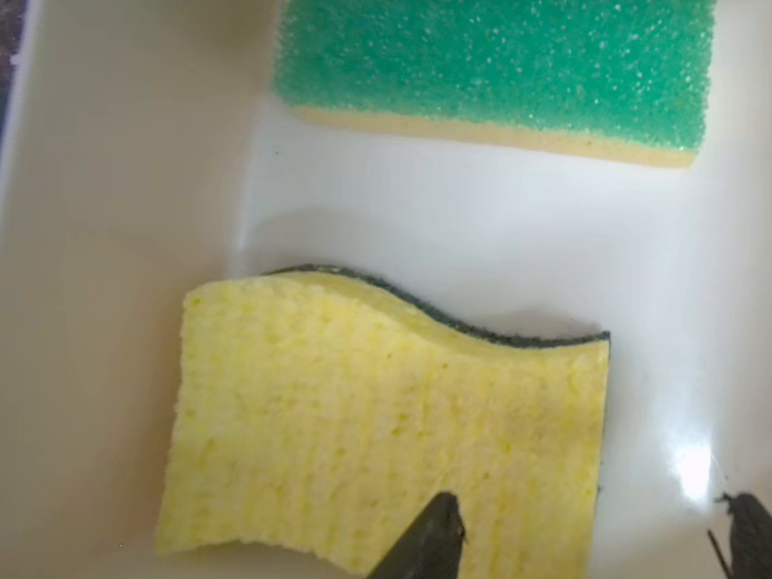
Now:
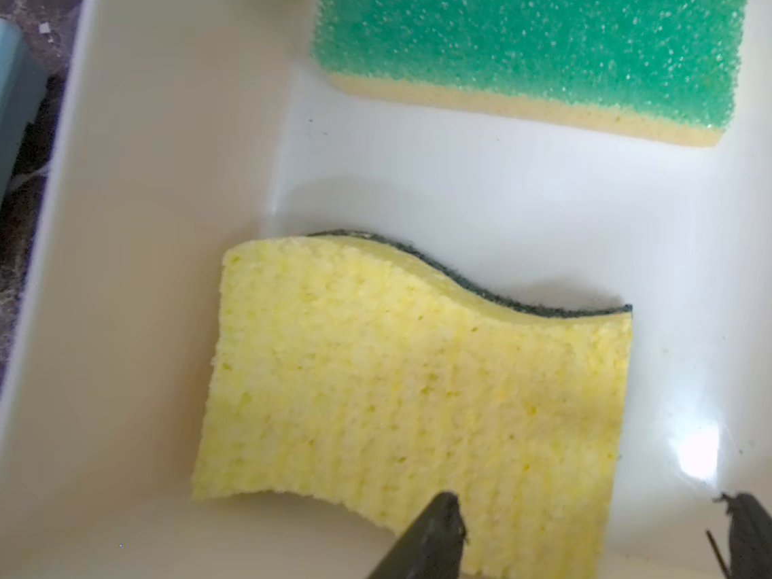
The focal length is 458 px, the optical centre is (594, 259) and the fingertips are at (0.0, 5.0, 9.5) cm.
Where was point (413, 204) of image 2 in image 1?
[383, 234]
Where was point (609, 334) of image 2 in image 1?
[584, 366]
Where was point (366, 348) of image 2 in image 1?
[334, 389]
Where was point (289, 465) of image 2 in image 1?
[257, 514]
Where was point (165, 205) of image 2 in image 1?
[121, 251]
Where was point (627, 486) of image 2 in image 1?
[610, 519]
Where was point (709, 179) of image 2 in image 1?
[685, 199]
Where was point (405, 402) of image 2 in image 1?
[375, 444]
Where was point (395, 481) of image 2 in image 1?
[367, 526]
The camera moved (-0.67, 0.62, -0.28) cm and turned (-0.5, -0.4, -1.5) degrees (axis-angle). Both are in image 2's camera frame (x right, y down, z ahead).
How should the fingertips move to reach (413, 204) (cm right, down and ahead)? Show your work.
Same point in image 1: (383, 234)
Lens distortion: small
Corrected for the turn = (383, 234) rotated by (0.5, 0.4, 1.5) degrees = (388, 225)
Shift in x = 388 - 413 = -25 px
Pixels from centre = 388 - 594 = -206 px
Depth = (focal length · move right - pixels from centre · move ahead) / shift = (458 · (-0.67) - (-206) · (-0.28)) / (-25) = (-306.86 - 57.68) / (-25) = -364.54 / (-25) = 14.6 cm
Right of the camera ≈ -5.8 cm
Down from the camera ≈ -1.6 cm
Offset = (right, down, depth) - fingertips = (-5.8, -1.6, 14.6) - (0.0, 5.0, 9.5) = (-5.8, -6.6, 5.1) cm
Would closing now pinch that exact spot? no
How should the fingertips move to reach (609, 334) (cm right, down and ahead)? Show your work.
Same point in image 1: (584, 366)
Lens distortion: small
Corrected for the turn = (584, 366) rotated by (0.5, 0.4, 1.5) degrees = (584, 362)
Shift in y = 362 - 334 = 28 px
Pixels from centre = 362 - 259 = 103 px
Depth = (focal length · move down - pixels from centre · move ahead) / shift = (458 · 0.62 - 103 · (-0.28)) / 28 = (283.96 - (-28.84)) / 28 = 312.8 / 28 = 11.2 cm
Right of the camera = (x - centre x) · depth / focal length = (609 - 594) · 11.2 / 458 = 0.4 cm
Down from the camera = (y - centre y) · depth / focal length = (334 - 259) · 11.2 / 458 = 1.8 cm
Offset = (right, down, depth) - fingertips = (0.4, 1.8, 11.2) - (0.0, 5.0, 9.5) = (0.4, -3.2, 1.7) cm
Would closing now pinch that exact spot? no
